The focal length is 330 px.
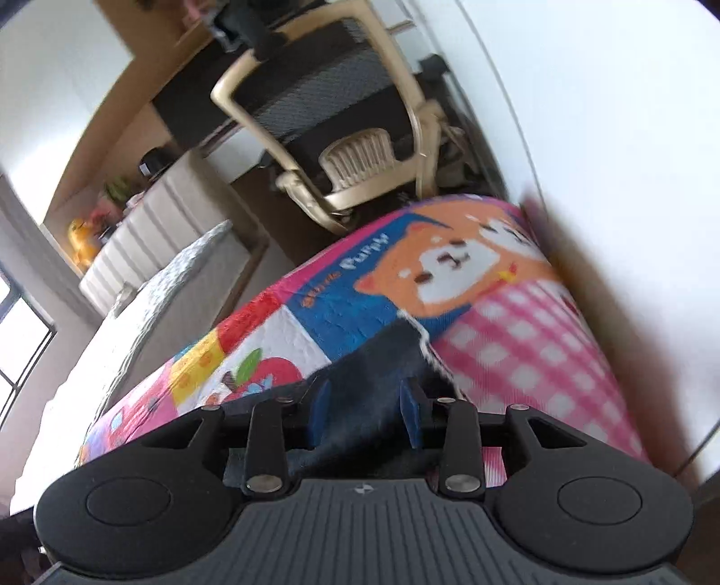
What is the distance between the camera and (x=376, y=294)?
30.1cm

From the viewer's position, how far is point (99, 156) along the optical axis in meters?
1.406

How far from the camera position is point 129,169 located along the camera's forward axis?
156.8 centimetres

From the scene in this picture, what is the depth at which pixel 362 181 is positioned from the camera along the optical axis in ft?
2.673

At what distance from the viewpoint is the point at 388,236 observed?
36.7cm

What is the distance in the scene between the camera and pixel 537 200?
0.409 meters

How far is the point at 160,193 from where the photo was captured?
114.1 centimetres

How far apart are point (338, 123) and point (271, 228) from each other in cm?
71.2

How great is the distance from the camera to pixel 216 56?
1.088 m

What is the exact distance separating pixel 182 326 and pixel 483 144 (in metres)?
0.962

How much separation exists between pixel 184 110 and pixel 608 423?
5.930ft

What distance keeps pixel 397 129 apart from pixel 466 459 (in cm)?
84.6

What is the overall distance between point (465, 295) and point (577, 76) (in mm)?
179

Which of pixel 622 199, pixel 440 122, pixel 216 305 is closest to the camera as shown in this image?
pixel 622 199

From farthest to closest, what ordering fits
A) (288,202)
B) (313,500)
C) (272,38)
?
1. (288,202)
2. (272,38)
3. (313,500)

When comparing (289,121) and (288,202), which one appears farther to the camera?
(288,202)

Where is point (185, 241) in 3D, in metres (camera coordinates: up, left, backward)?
(0.282, 0.763, -1.274)

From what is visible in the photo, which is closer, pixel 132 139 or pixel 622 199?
pixel 622 199

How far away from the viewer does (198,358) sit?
0.381 meters

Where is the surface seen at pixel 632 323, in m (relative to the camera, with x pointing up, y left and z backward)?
(-0.012, -0.202, -0.191)

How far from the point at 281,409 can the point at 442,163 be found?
819 millimetres

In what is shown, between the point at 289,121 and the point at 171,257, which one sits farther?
the point at 171,257

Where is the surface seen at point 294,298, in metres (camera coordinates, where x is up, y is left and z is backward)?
(0.010, 0.077, -0.366)
